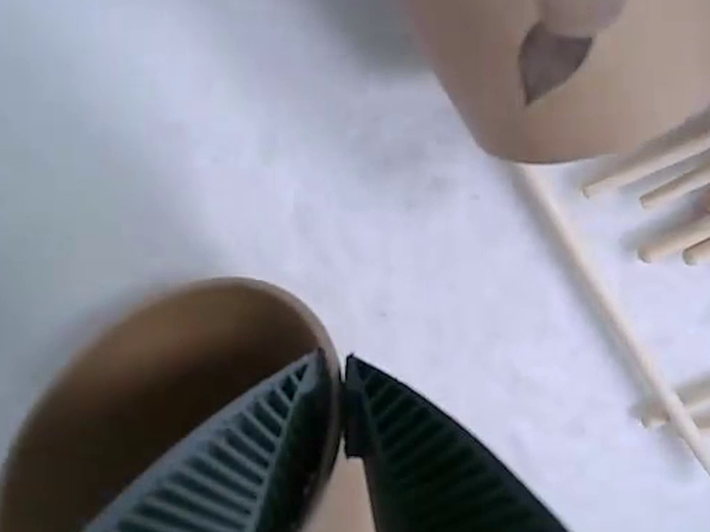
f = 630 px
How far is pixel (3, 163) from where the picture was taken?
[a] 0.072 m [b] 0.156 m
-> b
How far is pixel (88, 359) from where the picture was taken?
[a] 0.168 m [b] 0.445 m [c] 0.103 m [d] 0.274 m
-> a
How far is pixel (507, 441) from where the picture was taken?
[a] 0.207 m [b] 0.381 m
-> a
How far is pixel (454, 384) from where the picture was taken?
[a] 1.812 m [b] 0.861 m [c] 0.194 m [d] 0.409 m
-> c
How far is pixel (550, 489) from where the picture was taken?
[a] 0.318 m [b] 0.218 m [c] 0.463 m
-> b
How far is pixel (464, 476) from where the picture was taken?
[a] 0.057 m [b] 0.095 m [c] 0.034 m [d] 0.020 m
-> b
